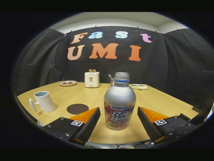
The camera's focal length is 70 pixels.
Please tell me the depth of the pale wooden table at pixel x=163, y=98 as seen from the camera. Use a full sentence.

The pale wooden table at pixel x=163, y=98 lies at roughly 399 mm from the camera.

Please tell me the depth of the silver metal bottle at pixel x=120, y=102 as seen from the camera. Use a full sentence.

The silver metal bottle at pixel x=120, y=102 lies at roughly 137 mm from the camera.

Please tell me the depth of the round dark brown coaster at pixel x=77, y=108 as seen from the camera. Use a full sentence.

The round dark brown coaster at pixel x=77, y=108 lies at roughly 291 mm from the camera.

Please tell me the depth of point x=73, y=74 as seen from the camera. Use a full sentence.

Point x=73, y=74 lies at roughly 1076 mm from the camera.

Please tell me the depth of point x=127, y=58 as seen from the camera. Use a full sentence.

Point x=127, y=58 lies at roughly 936 mm from the camera.

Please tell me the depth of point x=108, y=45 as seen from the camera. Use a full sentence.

Point x=108, y=45 lies at roughly 940 mm from the camera.

